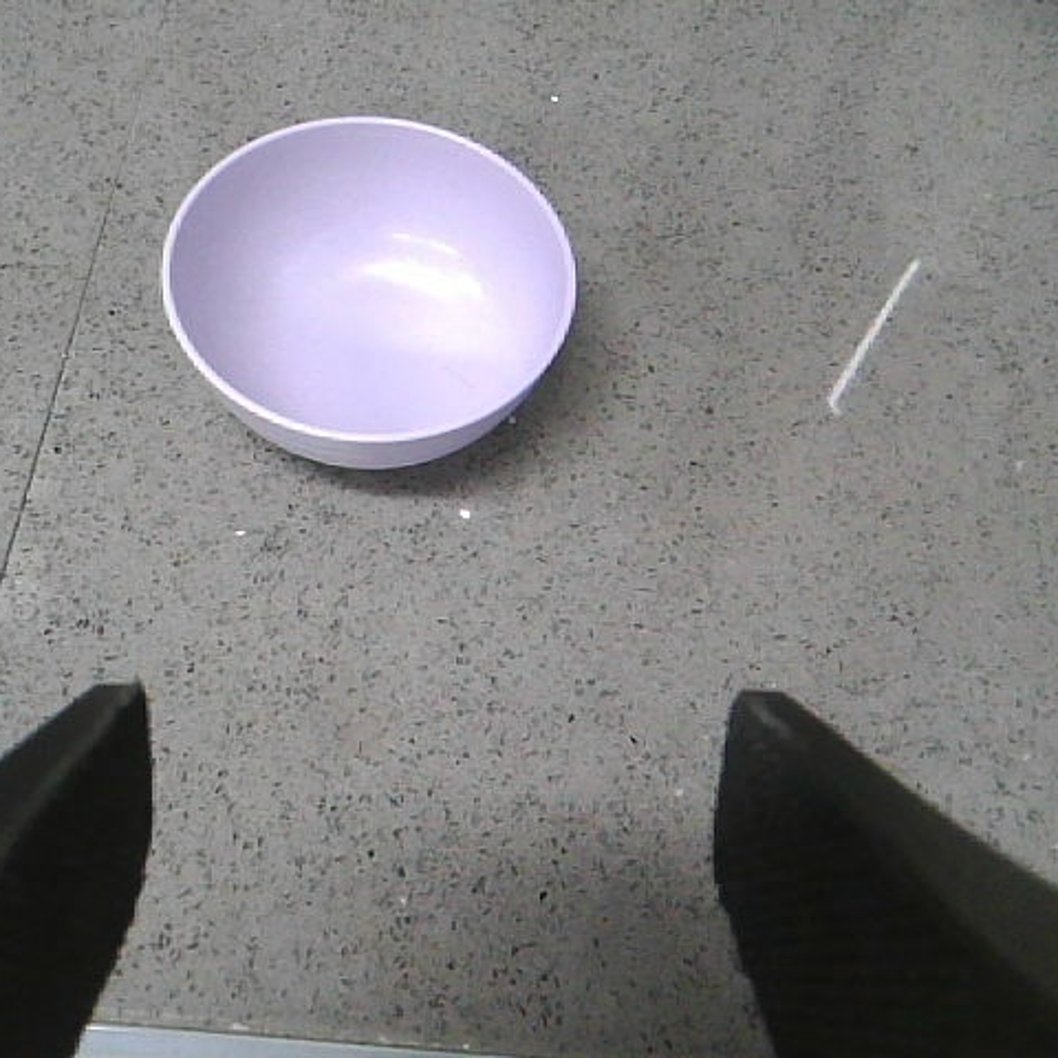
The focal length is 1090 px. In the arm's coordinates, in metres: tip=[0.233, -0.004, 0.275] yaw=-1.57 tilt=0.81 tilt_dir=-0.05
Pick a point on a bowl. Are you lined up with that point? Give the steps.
Bowl: at (369, 276)
Going straight down, the gripper lands at: (383, 915)
Error right in the picture ≈ -0.013 m
Error up in the picture ≈ 0.219 m
Picture right, in the arm's axes = (cos(yaw), sin(yaw)) = (cos(-1.57), sin(-1.57)) = (0.001, -1.000)
Picture up, in the arm's axes = (-sin(yaw), cos(yaw)) = (1.000, 0.001)
Move = error right · picture right + error up · picture up = -0.013 · (0.001, -1.000) + 0.219 · (1.000, 0.001) = (0.219, 0.013) m
New position = tip + move = (0.233, -0.004) + (0.219, 0.013) = (0.452, 0.009) m
Distance to move = √(0.219² + 0.013²) = 0.219 m
Lined up (within 0.02 m)? 0.219 ≥ 0.02, so no
